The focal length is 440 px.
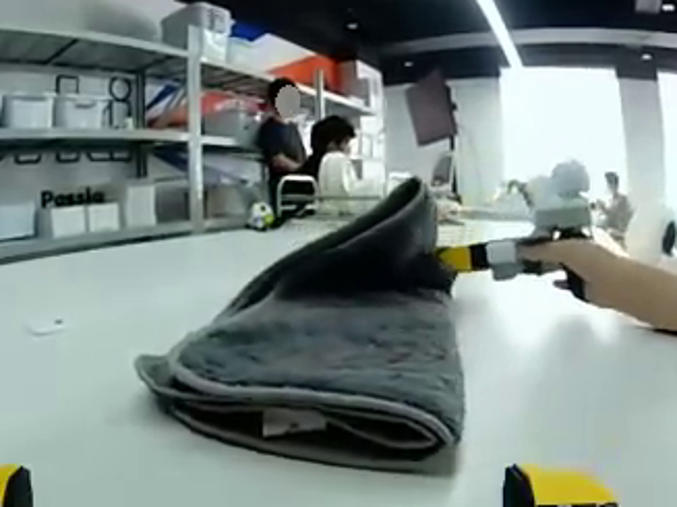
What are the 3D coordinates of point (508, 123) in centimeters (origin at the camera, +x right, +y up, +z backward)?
(237.5, 178.2, -552.9)

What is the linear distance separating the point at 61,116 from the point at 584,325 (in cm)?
250.0

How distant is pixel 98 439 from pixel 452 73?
20.744ft

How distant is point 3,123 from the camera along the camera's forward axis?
1.721 m

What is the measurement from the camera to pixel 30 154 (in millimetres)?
2153

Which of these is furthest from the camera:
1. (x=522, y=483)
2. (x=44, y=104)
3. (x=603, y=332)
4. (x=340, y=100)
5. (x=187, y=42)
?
(x=340, y=100)

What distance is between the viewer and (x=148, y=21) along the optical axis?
285.1cm

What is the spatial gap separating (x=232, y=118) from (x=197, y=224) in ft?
3.114

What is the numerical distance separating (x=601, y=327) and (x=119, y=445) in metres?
0.455

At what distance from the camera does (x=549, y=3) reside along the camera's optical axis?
3.905 meters

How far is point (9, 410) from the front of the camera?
0.201m

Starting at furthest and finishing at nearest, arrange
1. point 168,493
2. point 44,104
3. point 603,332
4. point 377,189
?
point 44,104 > point 377,189 > point 603,332 > point 168,493

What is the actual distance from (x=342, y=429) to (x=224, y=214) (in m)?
3.139

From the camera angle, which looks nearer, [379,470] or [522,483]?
[522,483]

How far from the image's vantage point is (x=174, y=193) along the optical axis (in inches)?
116.23

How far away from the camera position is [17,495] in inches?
2.93

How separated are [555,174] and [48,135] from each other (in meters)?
2.261

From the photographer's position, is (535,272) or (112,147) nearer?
(535,272)

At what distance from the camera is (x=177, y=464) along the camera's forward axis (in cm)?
18.1

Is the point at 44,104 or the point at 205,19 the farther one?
the point at 205,19

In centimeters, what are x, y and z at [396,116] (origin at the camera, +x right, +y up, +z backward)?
(85.3, 190.8, -592.7)

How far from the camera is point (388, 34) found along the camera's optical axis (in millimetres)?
5041

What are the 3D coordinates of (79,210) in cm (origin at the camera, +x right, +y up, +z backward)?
(-145.8, 27.0, -217.5)
